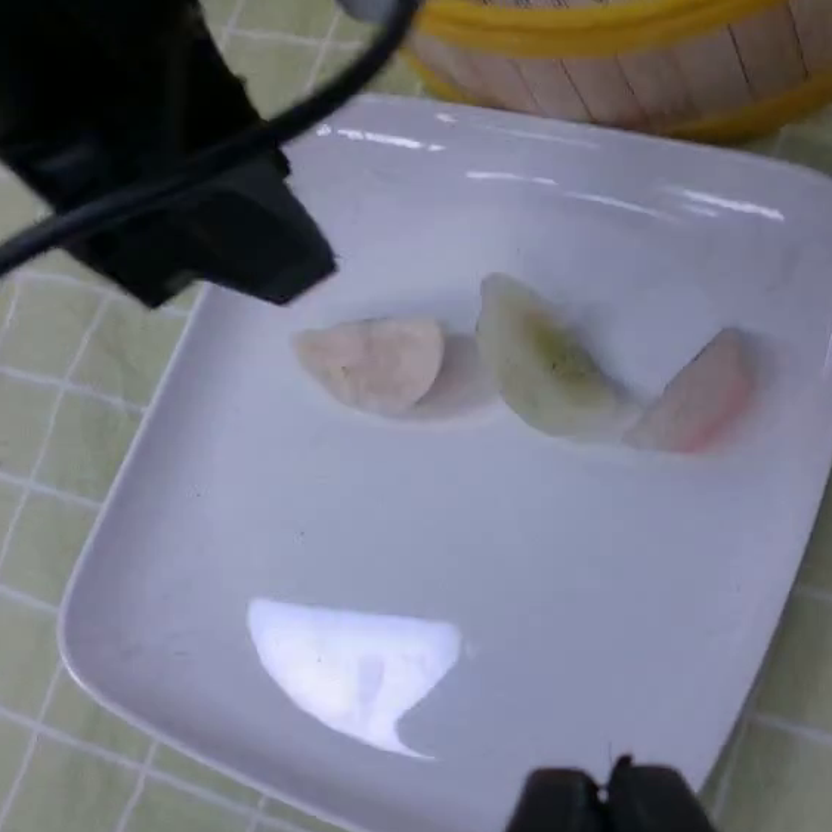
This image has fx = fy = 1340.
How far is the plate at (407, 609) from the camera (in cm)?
42.9
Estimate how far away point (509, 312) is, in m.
0.422
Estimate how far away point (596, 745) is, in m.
0.401
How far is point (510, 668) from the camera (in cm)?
41.8
